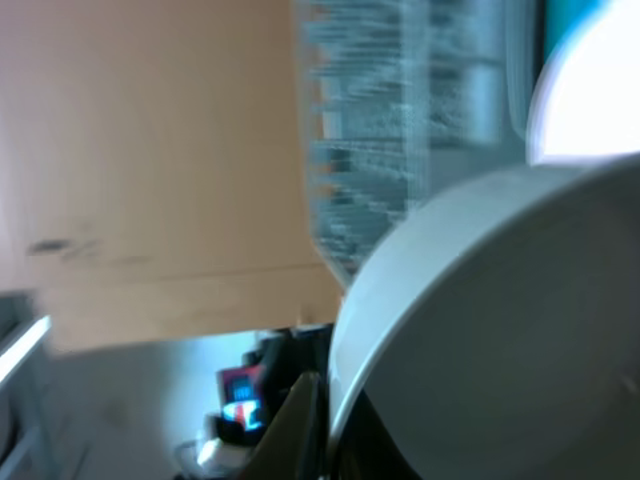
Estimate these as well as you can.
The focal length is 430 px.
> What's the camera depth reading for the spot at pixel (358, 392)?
Its depth is about 2.8 inches.
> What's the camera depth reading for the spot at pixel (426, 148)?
Its depth is about 10.7 inches.
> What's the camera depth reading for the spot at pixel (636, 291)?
Its depth is about 4.8 inches.
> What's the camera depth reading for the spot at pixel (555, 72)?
Its depth is about 8.2 inches.
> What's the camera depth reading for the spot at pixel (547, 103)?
Its depth is about 8.5 inches.
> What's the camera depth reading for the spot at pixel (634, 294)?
Its depth is about 4.8 inches.
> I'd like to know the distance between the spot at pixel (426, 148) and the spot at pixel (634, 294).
They're about 6.6 inches apart.
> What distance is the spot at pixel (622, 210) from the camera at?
I'd say 4.3 inches.
